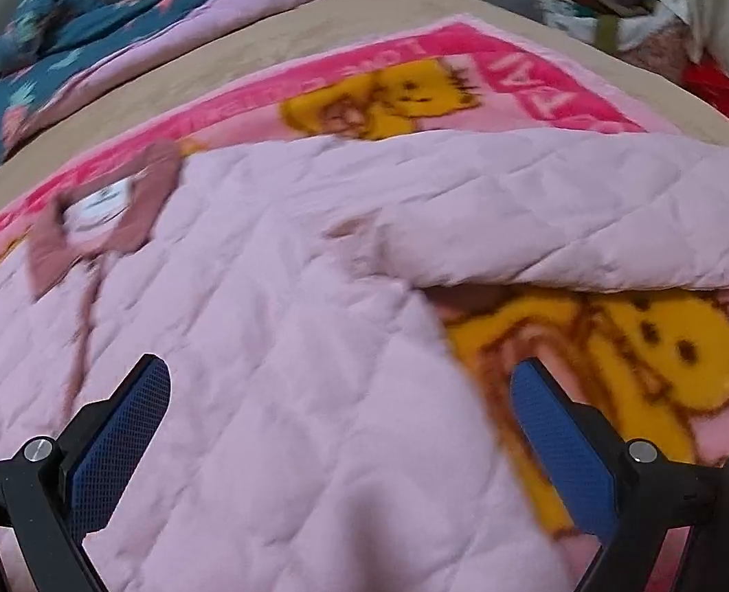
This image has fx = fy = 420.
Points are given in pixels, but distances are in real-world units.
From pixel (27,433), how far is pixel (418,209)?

13.4 inches

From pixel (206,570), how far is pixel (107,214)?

15.7 inches

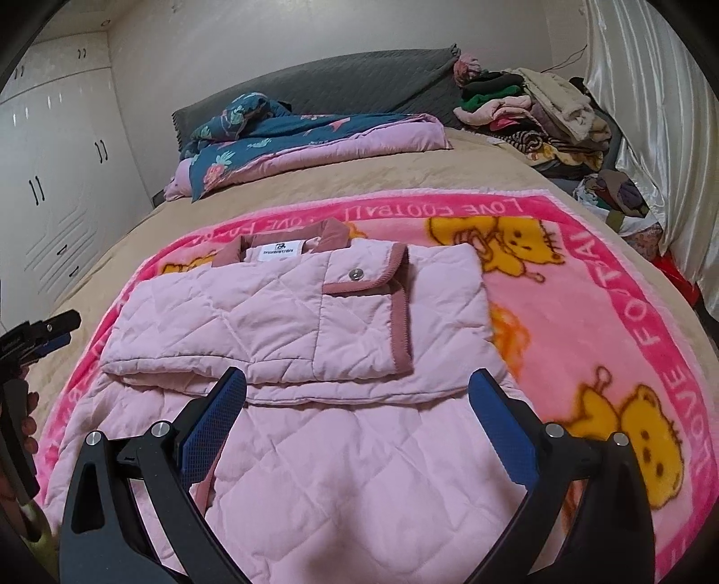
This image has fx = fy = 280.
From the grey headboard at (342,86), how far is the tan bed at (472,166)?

50.6 inches

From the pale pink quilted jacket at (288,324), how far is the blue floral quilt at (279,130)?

50.8 inches

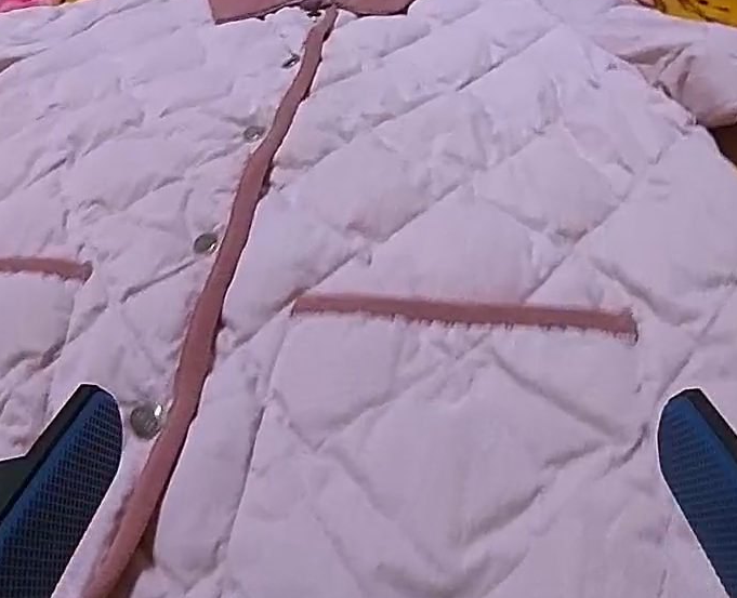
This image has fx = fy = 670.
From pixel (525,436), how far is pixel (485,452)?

0.6 inches

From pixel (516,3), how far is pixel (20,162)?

16.0 inches

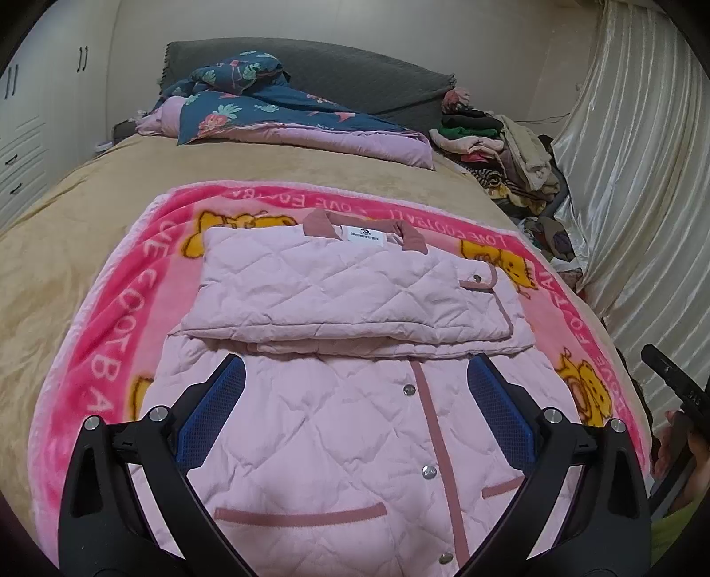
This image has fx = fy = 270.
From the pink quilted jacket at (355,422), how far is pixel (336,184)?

28.1 inches

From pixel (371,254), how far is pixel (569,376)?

16.8 inches

